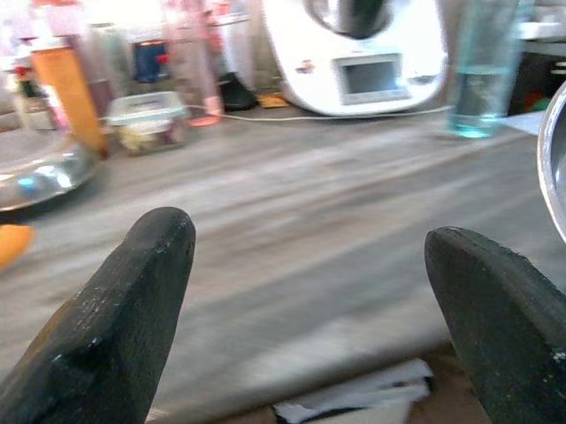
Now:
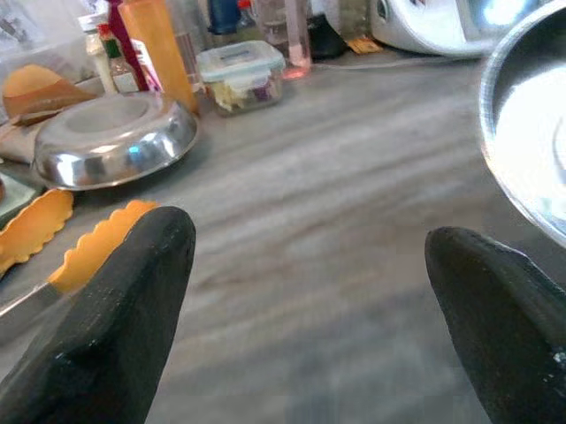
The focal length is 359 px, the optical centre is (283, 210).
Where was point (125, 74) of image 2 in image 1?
[39, 112]
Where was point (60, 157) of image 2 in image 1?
out of view
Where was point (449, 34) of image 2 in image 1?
[329, 98]
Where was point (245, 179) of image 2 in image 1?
[127, 211]
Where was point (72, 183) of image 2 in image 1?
out of view
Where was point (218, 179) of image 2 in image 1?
[104, 210]
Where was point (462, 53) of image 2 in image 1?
[342, 114]
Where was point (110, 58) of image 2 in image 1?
[26, 97]
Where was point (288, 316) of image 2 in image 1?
hidden
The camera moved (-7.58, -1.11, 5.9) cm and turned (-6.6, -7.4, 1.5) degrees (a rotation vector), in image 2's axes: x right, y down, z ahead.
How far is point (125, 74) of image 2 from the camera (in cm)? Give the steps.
Match in image 1: (39, 112)
Lens distortion: small
Corrected for the turn = (39, 112) rotated by (6.6, 7.4, -1.5) degrees = (92, 81)
Disparity in x = 92 - 125 = -33 px
Pixels from centre = 92 - 283 = -191 px
Depth = (focal length * move right - pixels from centre * move ahead) / disparity = (359 * (-7.58) - (-191) * 5.9) / (-33) = (-2721.22 - (-1126.9)) / (-33) = -1594.32 / (-33) = 48.3 cm
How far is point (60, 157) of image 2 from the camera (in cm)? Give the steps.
Match in image 1: out of view, so can't triangulate
Depth ≈ 31.8 cm
